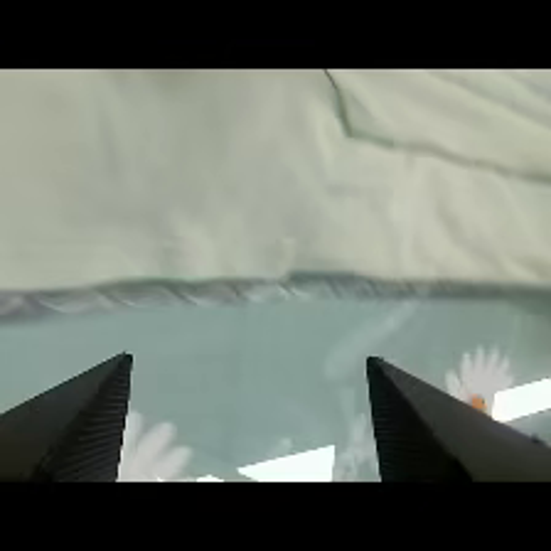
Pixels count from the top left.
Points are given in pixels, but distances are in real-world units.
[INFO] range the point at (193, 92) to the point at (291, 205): 3.2 inches.
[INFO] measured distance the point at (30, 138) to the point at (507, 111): 13.2 inches.
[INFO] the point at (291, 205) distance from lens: 12.5 inches.
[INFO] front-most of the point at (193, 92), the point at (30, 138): The point at (30, 138).
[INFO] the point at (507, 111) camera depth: 16.6 inches.
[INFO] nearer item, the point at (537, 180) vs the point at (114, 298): The point at (114, 298).
